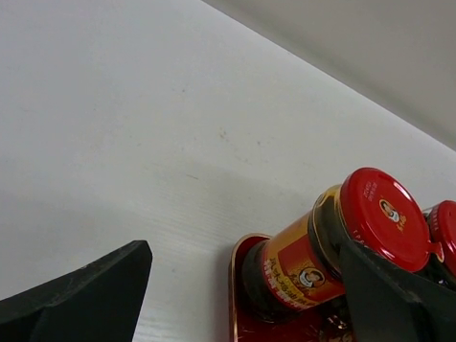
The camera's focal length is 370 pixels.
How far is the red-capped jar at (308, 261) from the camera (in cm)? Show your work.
Real size ≈ 13.1 cm
Edges: (247, 295), (417, 204)
Size in pixels = sqrt((417 - 247)^2 + (295 - 204)^2) = 193 px
Depth = focal length * real size / size in pixels = 370 * 13.1 / 193 = 25.1 cm
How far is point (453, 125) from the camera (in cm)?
67.5
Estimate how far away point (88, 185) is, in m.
0.27
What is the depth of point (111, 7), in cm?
37.1
